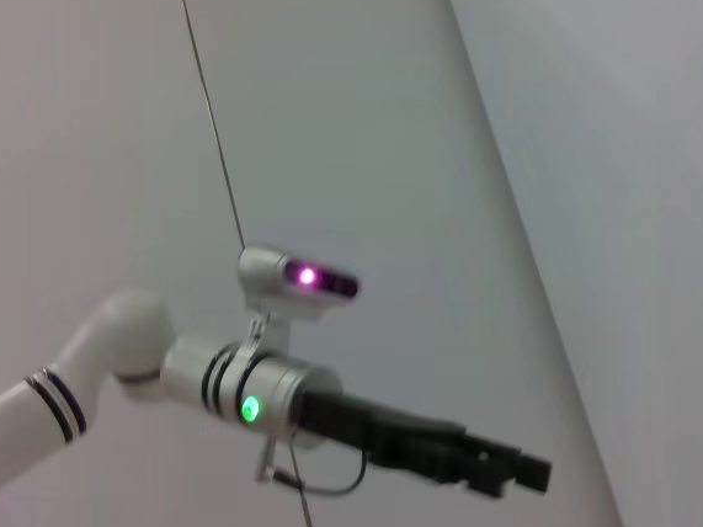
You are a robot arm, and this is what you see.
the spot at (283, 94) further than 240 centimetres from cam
No
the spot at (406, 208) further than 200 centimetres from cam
No
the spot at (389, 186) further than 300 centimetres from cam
No
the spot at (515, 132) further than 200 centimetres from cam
No
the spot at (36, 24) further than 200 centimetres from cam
No
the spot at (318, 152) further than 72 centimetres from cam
Yes
